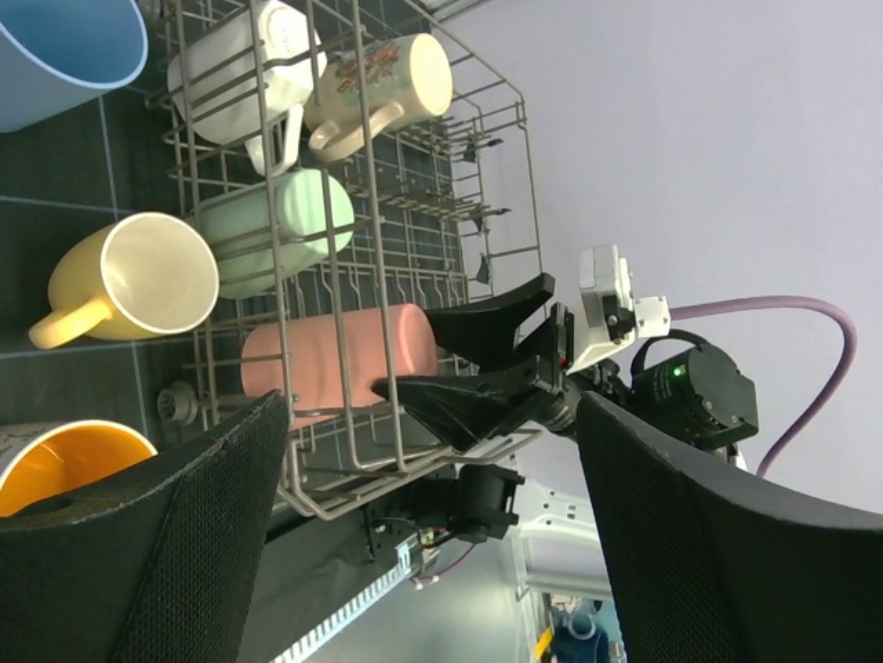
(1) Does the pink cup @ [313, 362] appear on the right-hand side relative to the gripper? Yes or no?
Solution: No.
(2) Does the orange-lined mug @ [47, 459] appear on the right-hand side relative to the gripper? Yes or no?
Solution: No.
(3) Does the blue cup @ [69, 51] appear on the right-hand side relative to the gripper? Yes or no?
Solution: No.
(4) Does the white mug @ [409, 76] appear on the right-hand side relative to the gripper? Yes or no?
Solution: No.
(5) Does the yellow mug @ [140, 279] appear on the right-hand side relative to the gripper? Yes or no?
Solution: No.
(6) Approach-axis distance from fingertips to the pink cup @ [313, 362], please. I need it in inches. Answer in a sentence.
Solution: Only counting the approach direction, the pink cup @ [313, 362] is forward of the fingertip plane by 5.8 in.
